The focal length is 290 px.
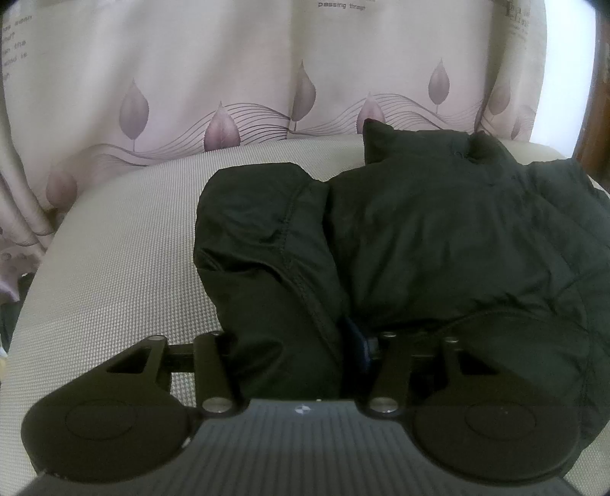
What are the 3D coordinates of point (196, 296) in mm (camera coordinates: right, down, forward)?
(-77, 28, 198)

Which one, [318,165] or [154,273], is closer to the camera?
[154,273]

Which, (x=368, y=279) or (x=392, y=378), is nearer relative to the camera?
(x=392, y=378)

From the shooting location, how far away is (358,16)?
0.285 meters

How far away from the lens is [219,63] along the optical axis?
0.314 metres

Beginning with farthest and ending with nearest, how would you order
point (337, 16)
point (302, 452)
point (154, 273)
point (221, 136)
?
point (221, 136)
point (337, 16)
point (154, 273)
point (302, 452)

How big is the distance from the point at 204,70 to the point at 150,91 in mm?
82

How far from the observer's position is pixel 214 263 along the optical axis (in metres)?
0.134

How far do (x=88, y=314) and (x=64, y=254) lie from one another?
118 millimetres

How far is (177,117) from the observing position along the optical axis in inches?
13.78

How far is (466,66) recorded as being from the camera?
0.388 meters

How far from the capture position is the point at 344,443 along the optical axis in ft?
0.158

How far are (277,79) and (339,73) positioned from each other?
3.58 inches

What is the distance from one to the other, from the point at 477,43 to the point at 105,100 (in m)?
0.642

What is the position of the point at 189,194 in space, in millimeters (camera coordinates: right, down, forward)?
(-128, -72, 302)

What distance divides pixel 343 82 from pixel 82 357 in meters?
0.457

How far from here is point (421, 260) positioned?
15.3 centimetres

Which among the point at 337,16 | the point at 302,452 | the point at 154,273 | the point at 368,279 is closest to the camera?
the point at 302,452

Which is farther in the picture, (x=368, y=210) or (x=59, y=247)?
(x=59, y=247)

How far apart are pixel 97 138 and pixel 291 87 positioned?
0.965 feet

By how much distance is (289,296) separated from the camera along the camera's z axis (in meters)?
0.124

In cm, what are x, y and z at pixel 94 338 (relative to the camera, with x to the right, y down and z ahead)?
(-15.8, 6.2, 16.9)

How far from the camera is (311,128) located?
40.8 centimetres
